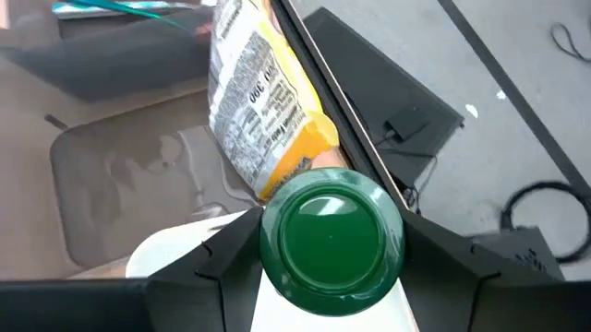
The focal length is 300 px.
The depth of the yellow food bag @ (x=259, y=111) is 15.4 centimetres.
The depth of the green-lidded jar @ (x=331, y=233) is 8.8 centimetres.
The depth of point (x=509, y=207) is 114.4 centimetres.
